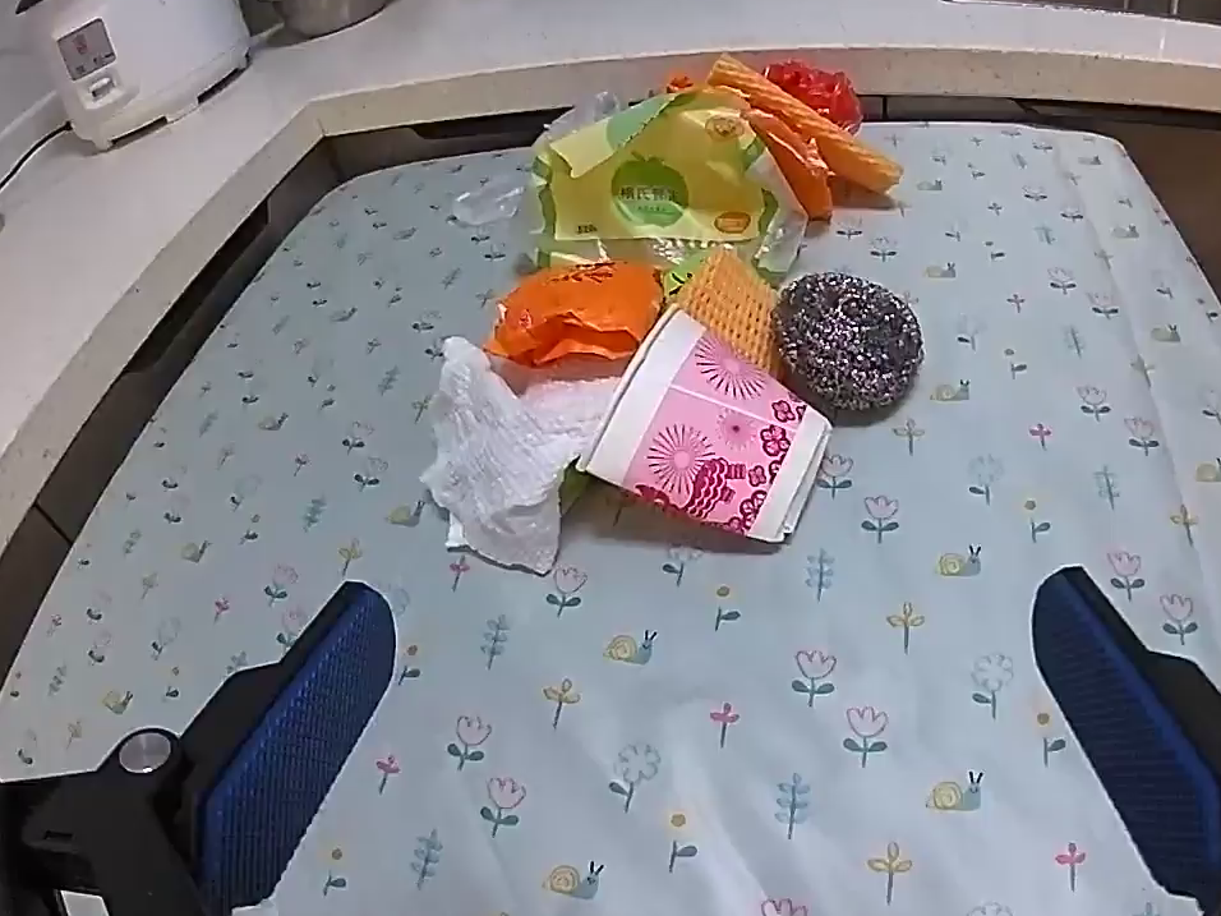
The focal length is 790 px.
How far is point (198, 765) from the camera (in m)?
0.064
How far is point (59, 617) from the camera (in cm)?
31.6
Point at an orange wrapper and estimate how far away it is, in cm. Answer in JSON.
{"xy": [602, 308], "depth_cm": 32.0}
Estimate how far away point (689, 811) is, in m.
0.240
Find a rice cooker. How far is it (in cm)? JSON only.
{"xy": [133, 19], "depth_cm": 57.4}
